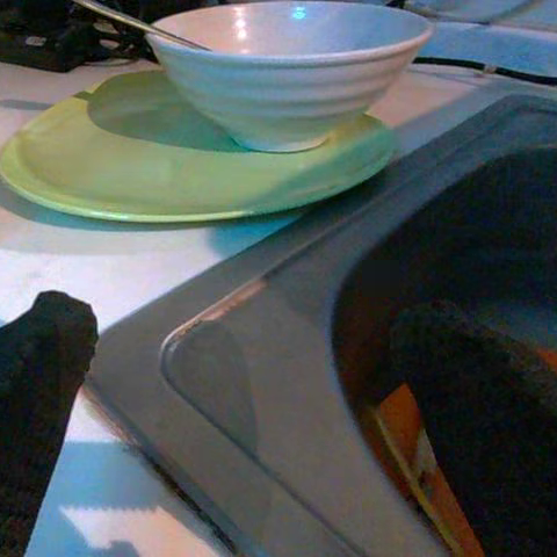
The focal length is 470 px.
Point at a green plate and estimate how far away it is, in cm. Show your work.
Position in the image: (122, 151)
Opposite edges: (9, 141), (391, 155)
Apparent size = √((391 - 9)² + (155 - 141)²) = 382 px
Actual size ≈ 22.0 cm
Depth = focal length · actual size / apparent size = 470 · 22.0 / 382 = 27.1 cm
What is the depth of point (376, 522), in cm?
11.9
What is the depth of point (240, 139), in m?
0.276
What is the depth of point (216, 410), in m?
0.144
